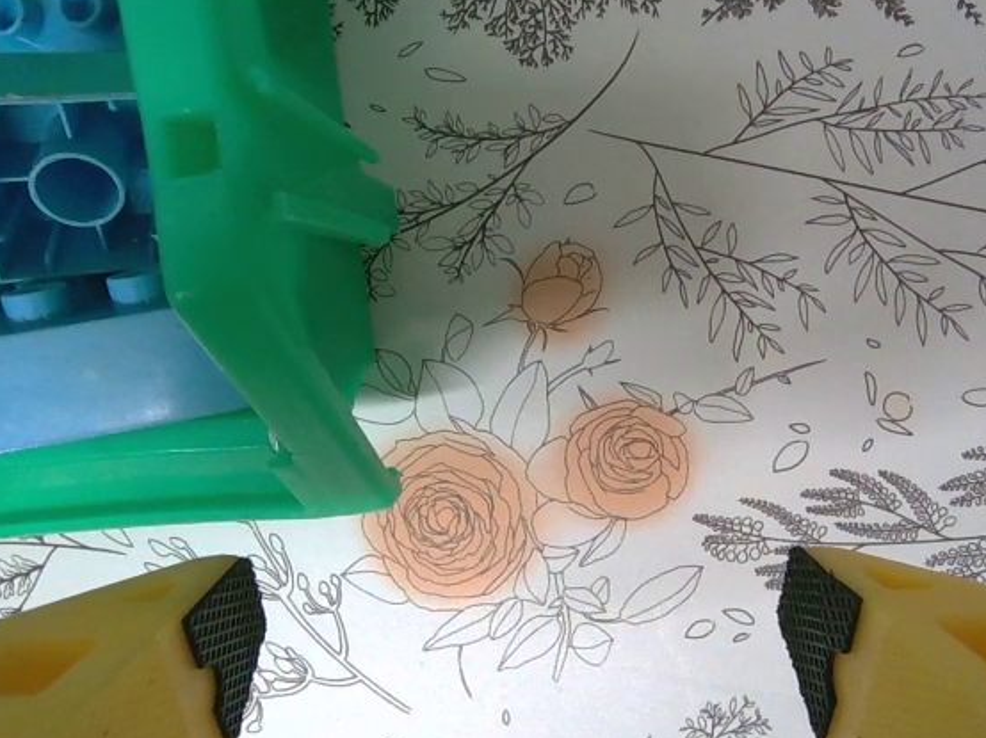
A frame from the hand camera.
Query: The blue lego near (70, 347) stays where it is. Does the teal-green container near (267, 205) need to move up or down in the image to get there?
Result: Down.
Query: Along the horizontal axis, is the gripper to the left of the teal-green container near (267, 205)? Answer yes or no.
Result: No.
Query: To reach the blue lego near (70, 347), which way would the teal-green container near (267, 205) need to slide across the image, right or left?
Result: Left.
